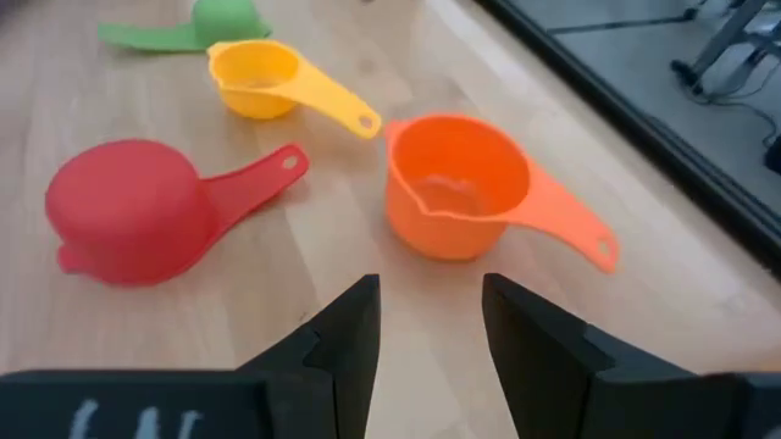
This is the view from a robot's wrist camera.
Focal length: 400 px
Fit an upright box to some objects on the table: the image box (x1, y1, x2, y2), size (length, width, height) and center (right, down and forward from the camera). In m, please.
1. red measuring cup: [45, 139, 309, 285], [0.135, 0.063, 0.045], [-0.116, -0.018, 0.225] m
2. orange measuring cup: [386, 115, 619, 272], [0.139, 0.075, 0.053], [0.062, -0.010, 0.243] m

